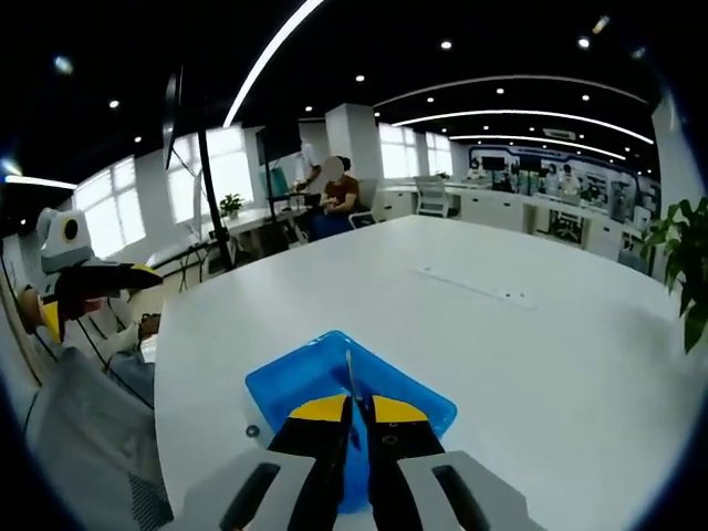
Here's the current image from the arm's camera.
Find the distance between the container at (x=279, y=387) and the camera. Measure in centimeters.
23 centimetres

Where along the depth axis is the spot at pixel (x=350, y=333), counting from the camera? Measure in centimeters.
34 centimetres

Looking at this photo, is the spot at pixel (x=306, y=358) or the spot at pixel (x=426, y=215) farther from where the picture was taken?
the spot at pixel (x=426, y=215)

